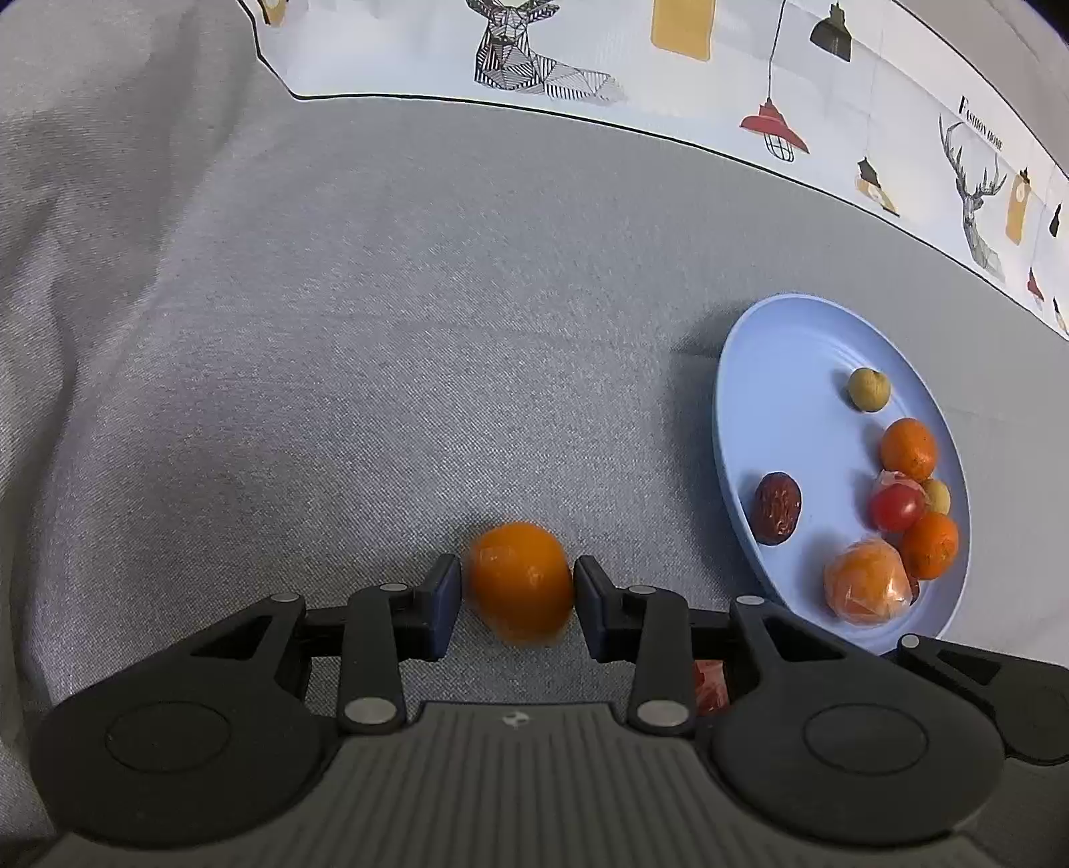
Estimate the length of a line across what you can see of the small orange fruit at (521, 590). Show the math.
Actual size ≈ 3.8 cm
Edge pixels: (521, 522), (521, 643)
Size in pixels = 643 − 522 = 121 px
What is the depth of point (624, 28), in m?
0.314
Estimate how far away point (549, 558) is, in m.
0.147
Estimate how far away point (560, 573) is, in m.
0.145
